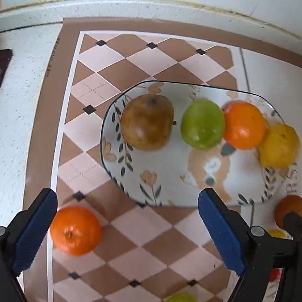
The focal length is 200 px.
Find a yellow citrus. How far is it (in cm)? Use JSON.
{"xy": [278, 145], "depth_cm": 19.6}
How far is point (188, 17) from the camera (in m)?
0.293
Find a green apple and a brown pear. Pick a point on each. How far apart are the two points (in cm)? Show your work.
Green apple: pixel (202, 124), depth ≈ 21.1 cm
Brown pear: pixel (146, 121), depth ≈ 20.0 cm
Offset in the image plane ≈ 6.4 cm
Depth offset = 21.1 − 20.0 = 1.1 cm
Distance = √(offset in the image plane² + depth offset²) = √(6.4² + 1.1²) = 6.5 cm
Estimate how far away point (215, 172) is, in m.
0.245
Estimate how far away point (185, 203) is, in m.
0.219
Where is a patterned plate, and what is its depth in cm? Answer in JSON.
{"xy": [158, 187], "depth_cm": 23.9}
